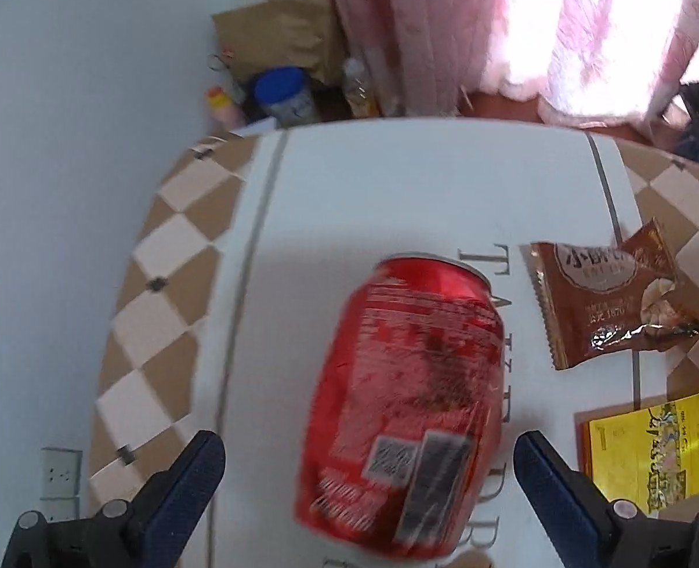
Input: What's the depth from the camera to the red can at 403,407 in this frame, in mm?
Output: 99
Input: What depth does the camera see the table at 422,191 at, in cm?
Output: 19.2
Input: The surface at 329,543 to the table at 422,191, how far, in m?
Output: 0.185
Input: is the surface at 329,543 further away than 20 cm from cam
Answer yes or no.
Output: no
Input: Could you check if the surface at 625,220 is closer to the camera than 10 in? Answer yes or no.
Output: yes
